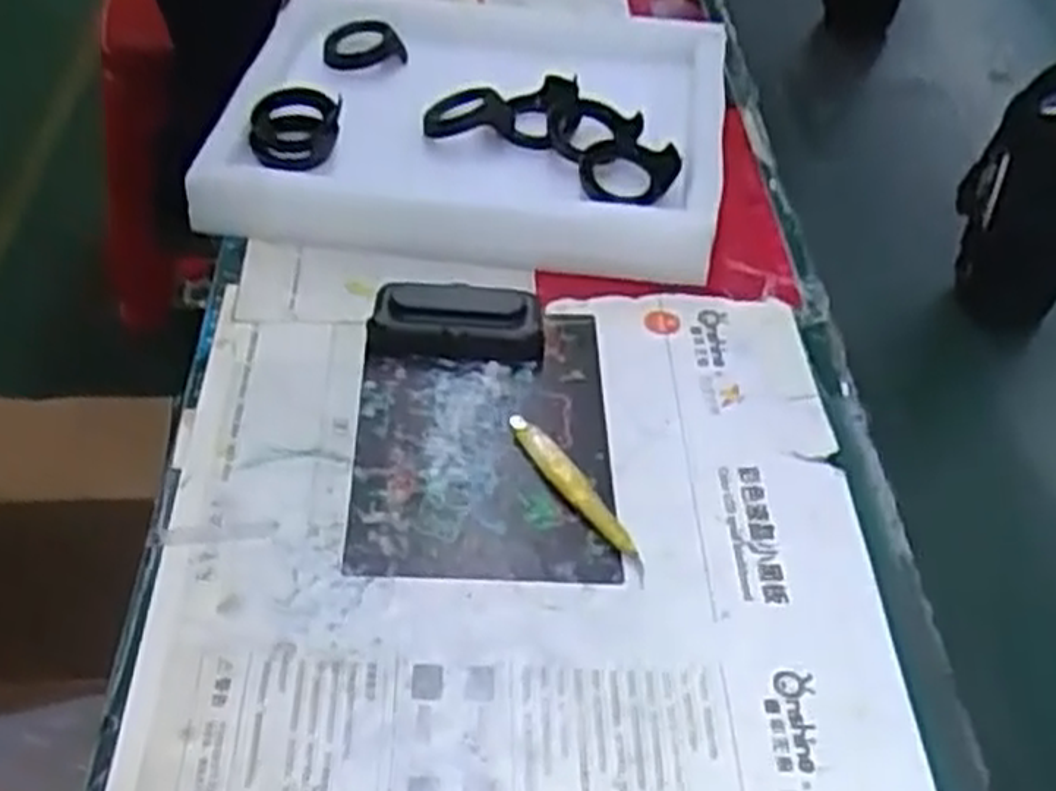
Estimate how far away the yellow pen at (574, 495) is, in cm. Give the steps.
Edge pixels: (510, 417), (637, 557)
Physical size across the line of sight ≈ 10.4 cm
Apparent size = √((637 - 510)² + (557 - 417)²) = 189 px
Focal length ≈ 1100 px
Depth = focal length × physical size / apparent size = 1100 × 10.4 / 189 = 60.5 cm
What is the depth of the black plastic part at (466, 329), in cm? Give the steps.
Edge pixels: (367, 320), (543, 331)
Physical size across the line of sight ≈ 10.8 cm
Apparent size = √((543 - 367)² + (331 - 320)²) = 176 px
Depth = focal length × physical size / apparent size = 1100 × 10.8 / 176 = 67.5 cm
